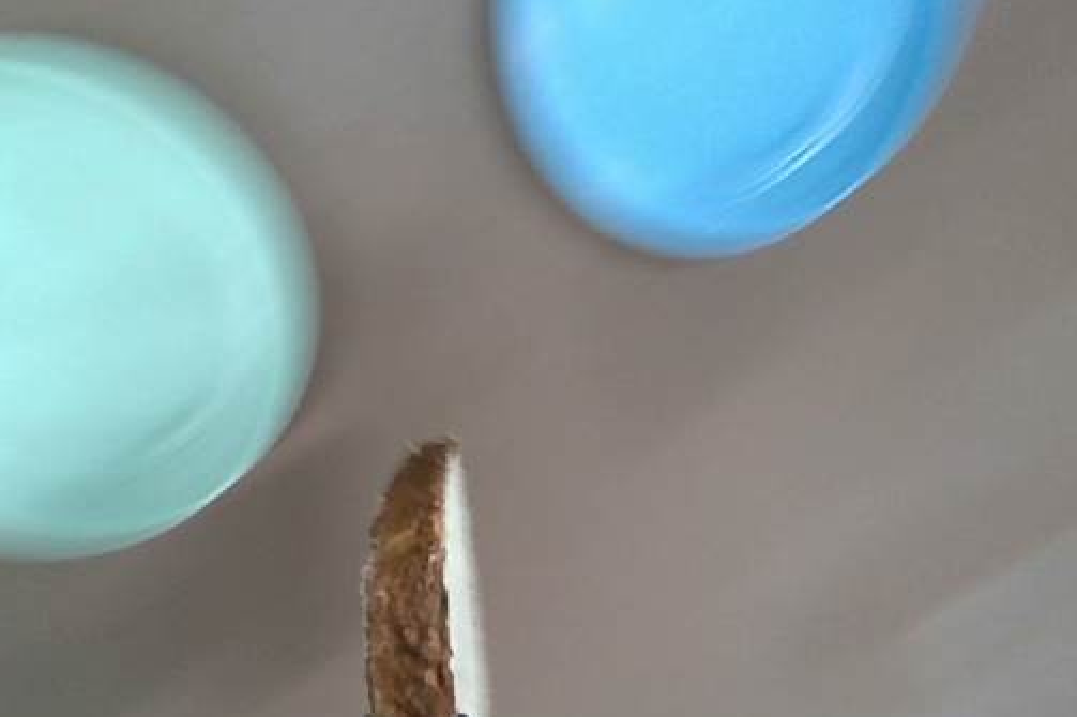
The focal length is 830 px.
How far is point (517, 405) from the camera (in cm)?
41.4
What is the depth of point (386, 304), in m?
0.380
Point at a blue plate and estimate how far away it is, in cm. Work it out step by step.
Location: (707, 84)
Opposite edges: (504, 90), (941, 90)
Size in pixels = 941 - 504 = 437 px
Physical size ≈ 19.9 cm
Distance = focal length × physical size / size in pixels = 830 × 19.9 / 437 = 37.8 cm
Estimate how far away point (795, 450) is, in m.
0.460
